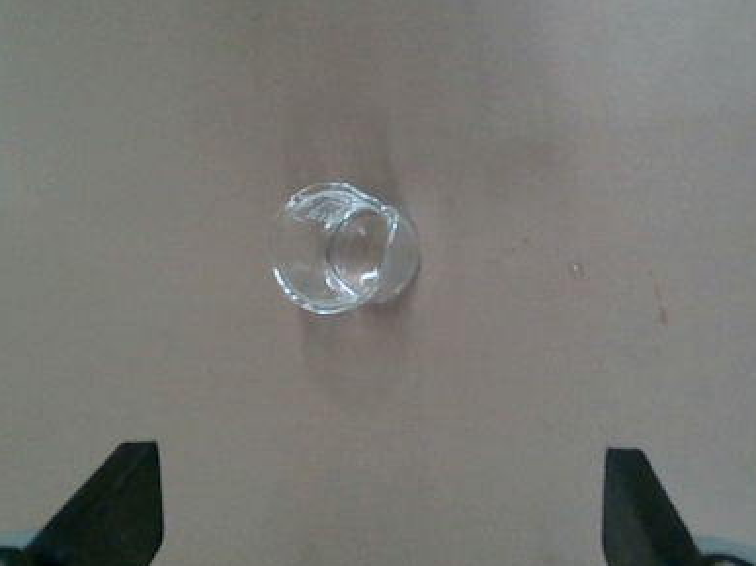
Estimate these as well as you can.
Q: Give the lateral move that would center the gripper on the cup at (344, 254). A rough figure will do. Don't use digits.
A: three centimetres left
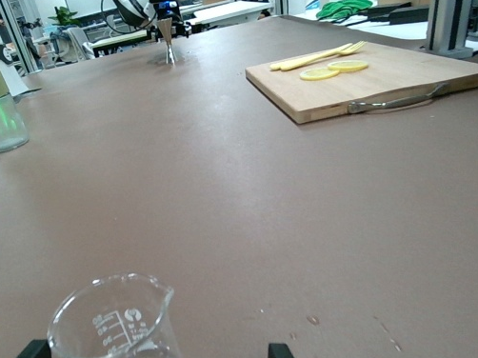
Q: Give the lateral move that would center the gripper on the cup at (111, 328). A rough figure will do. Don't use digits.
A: three centimetres left
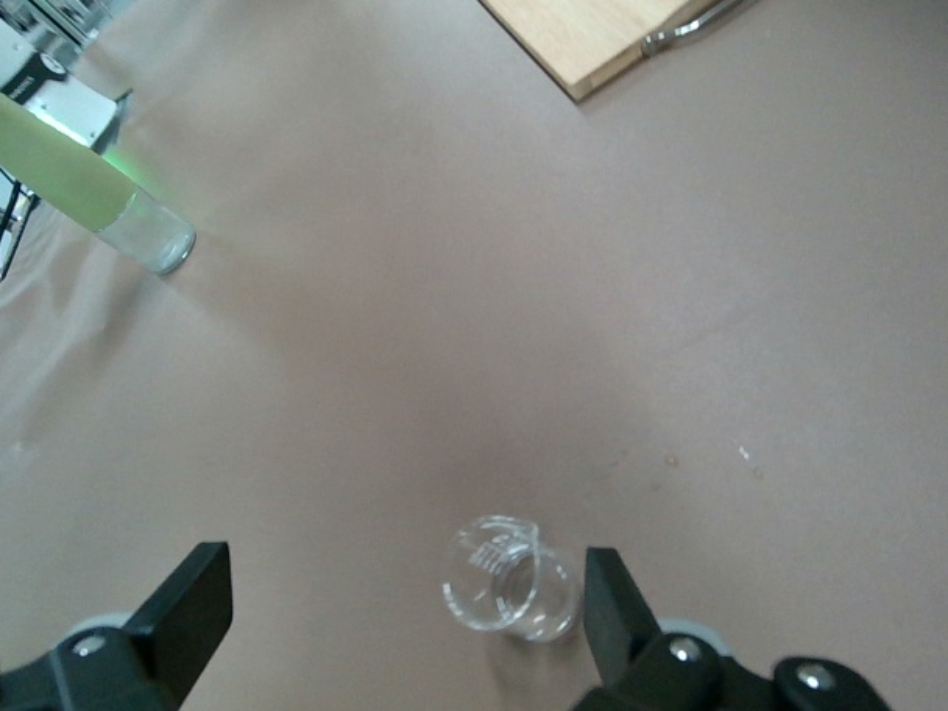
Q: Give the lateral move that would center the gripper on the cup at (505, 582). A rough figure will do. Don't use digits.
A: four centimetres right
